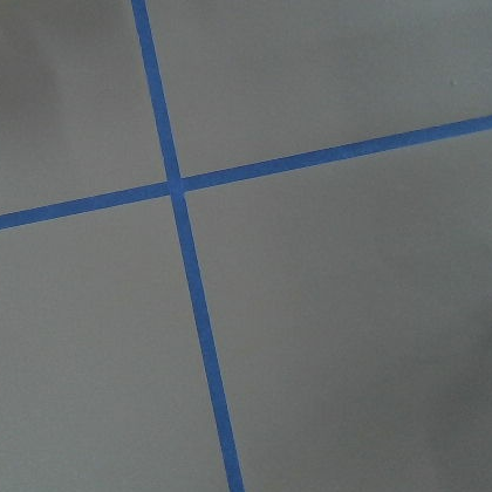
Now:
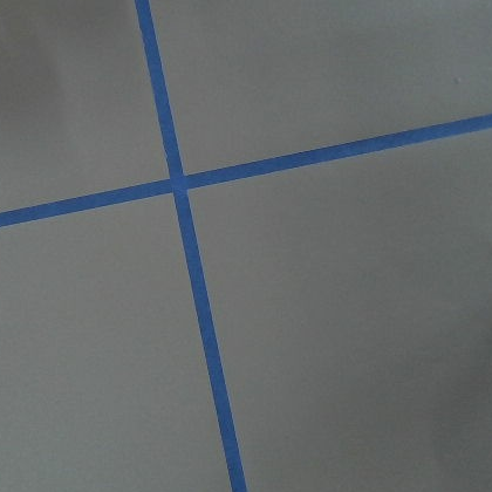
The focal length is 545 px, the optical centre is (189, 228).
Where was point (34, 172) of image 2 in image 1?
[32, 175]
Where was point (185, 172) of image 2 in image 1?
[182, 175]
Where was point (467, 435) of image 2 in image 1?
[464, 435]
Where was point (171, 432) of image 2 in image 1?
[169, 434]
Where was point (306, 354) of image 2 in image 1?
[303, 355]
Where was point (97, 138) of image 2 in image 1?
[95, 141]
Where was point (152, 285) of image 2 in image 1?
[150, 287]
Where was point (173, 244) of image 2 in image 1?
[171, 246]
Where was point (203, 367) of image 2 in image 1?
[200, 368]
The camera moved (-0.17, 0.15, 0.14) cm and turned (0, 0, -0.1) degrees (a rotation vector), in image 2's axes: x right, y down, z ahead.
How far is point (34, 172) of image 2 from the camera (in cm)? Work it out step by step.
In image 1: (32, 175)
Lens distortion: small
Corrected for the turn = (32, 175) rotated by (0, 0, 0.1) degrees = (32, 175)
Parallax in y = 175 - 172 = 3 px, too small to triangulate
Depth by eye ~ 38.3 cm
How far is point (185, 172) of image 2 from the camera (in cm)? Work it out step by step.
In image 1: (182, 175)
Lens distortion: small
Corrected for the turn = (182, 175) rotated by (0, 0, 0.1) degrees = (182, 175)
Parallax in x = 182 - 185 = -3 px, too small to triangulate
Depth by eye ~ 38.1 cm
